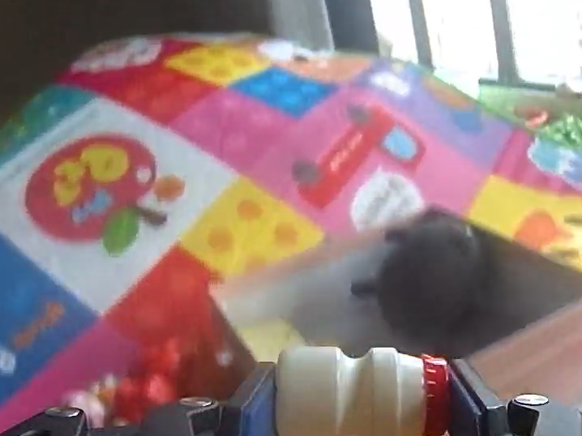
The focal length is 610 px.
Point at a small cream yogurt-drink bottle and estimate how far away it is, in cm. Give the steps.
Location: (349, 396)
Edges: (276, 396), (446, 396)
Size in the image = 446 - 276 = 170 px
Physical size: about 3.7 cm
Depth = focal length * physical size / size in the image = 610 * 3.7 / 170 = 13.3 cm
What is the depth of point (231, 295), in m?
0.436
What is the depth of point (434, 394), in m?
0.129
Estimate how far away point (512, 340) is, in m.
0.307
